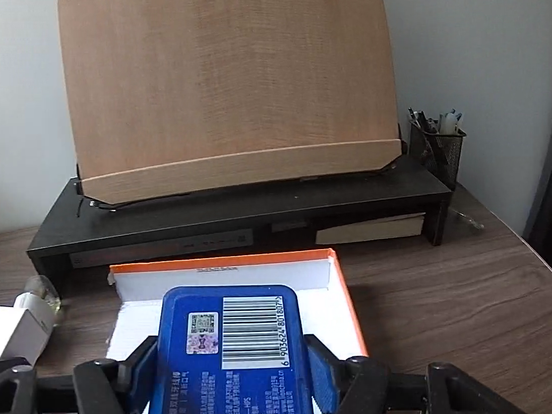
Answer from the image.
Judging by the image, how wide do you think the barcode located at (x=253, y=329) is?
The physical width of the barcode located at (x=253, y=329) comes out to 2.2 cm.
